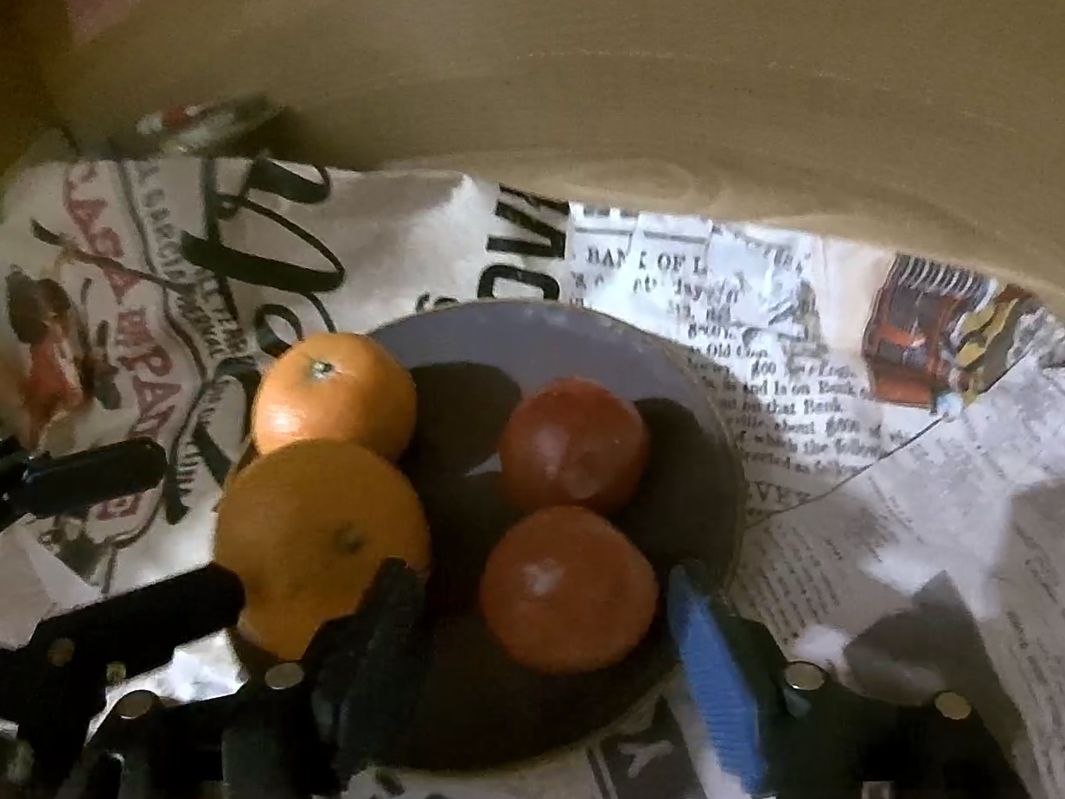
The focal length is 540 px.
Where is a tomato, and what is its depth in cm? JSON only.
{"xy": [566, 593], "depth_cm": 12.6}
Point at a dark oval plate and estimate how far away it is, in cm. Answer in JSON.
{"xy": [485, 710], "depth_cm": 14.2}
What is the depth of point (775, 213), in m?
0.23
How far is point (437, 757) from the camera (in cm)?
12.8
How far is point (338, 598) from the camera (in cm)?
12.6
